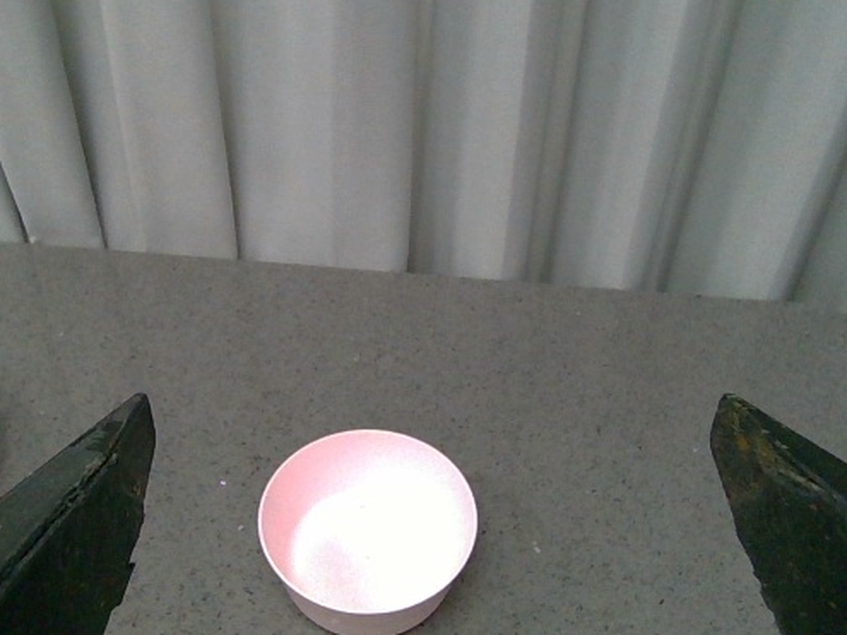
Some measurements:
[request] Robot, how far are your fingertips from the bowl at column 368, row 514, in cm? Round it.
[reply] 36 cm
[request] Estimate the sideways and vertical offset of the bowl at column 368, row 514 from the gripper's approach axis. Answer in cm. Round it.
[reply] 1 cm to the left / 28 cm down
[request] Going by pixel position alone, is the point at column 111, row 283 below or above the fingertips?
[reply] above
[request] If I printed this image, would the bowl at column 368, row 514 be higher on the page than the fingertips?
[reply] no
